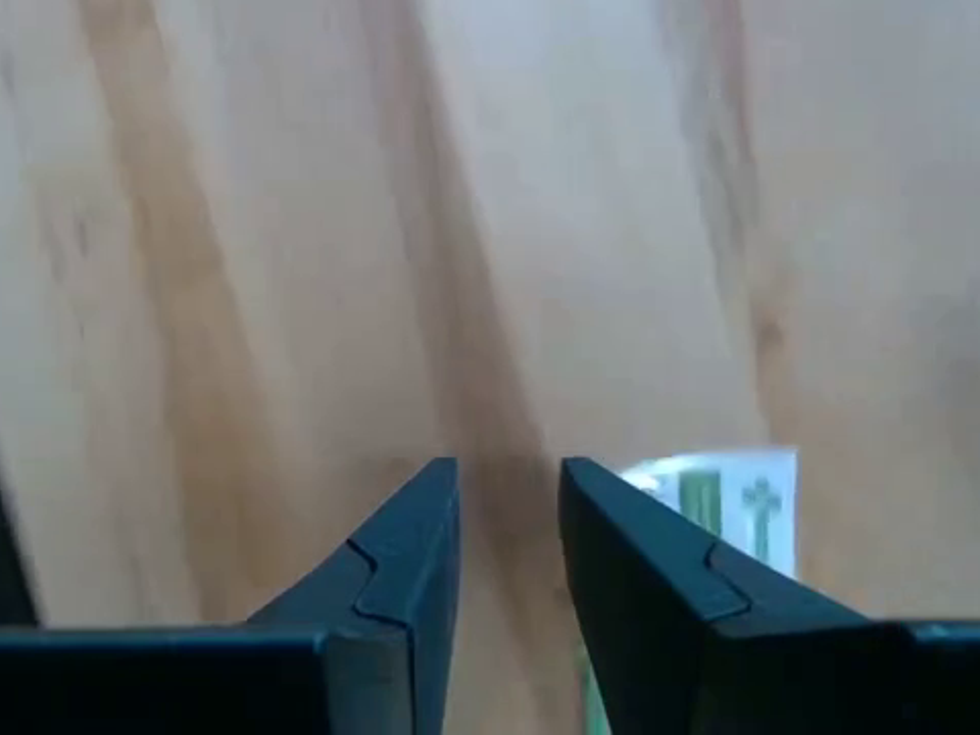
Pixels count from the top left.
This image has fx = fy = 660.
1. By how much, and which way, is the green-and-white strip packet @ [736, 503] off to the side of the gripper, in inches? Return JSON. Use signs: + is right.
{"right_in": 1.5}
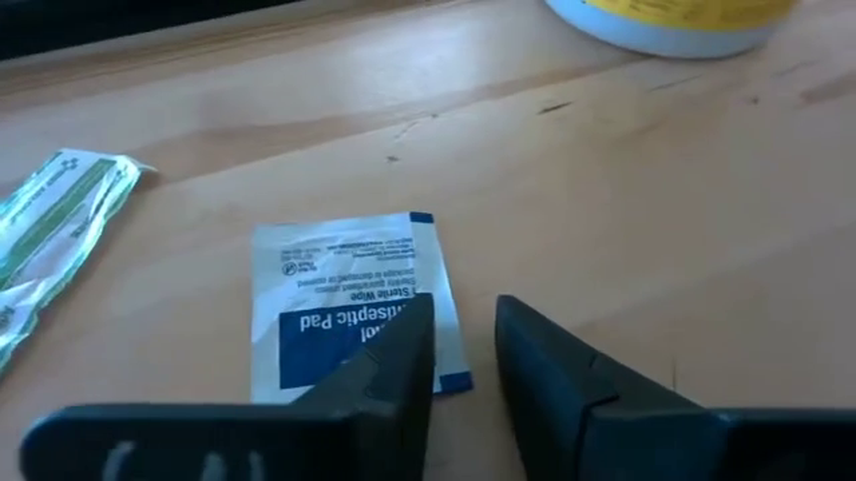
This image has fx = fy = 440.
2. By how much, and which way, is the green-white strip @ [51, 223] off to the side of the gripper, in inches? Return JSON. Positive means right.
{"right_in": -4.8}
